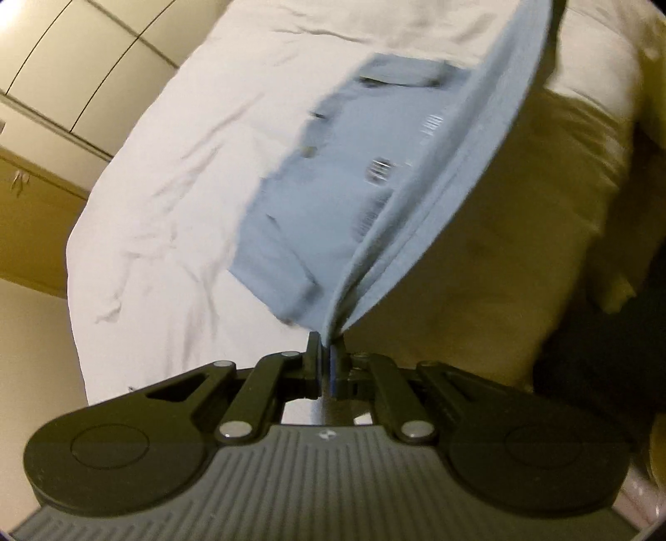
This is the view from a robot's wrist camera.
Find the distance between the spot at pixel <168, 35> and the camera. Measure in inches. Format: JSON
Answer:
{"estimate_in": 53.9}
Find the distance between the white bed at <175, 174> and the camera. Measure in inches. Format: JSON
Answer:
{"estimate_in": 25.7}
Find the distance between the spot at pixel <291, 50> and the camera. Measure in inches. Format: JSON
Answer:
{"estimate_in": 24.1}
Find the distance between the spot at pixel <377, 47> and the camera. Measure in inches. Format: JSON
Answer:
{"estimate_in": 19.4}
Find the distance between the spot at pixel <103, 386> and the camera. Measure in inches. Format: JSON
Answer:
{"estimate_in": 23.5}
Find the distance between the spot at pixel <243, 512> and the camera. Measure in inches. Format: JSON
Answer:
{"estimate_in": 1.5}
